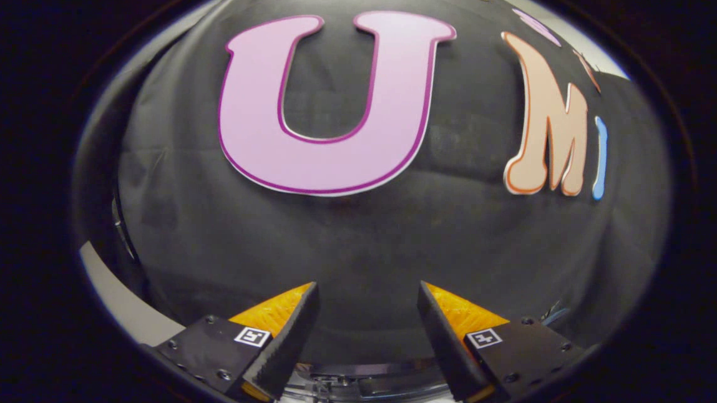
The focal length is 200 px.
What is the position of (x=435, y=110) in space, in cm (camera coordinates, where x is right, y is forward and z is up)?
(8.8, 20.7, 12.5)

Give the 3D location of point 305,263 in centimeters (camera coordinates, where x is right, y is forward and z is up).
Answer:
(-7.9, 28.1, -10.3)

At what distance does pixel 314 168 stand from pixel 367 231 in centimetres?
11.5

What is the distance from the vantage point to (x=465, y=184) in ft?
0.796

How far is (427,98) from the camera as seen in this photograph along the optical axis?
19.3cm

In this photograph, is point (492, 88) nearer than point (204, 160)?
Yes

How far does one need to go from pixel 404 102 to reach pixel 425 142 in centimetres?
6.0

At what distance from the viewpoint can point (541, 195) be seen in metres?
0.253

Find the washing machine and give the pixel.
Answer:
[371,389]

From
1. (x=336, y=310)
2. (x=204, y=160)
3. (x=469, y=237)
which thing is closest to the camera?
(x=204, y=160)

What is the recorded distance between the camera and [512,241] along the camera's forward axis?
0.930 ft

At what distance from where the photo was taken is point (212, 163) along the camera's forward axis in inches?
8.83

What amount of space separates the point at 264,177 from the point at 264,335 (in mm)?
206

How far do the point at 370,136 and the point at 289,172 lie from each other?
105 mm

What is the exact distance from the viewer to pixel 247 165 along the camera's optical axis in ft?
0.736

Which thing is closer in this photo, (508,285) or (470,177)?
(470,177)

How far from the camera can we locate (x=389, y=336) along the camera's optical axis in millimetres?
363

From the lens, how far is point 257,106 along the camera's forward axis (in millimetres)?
199
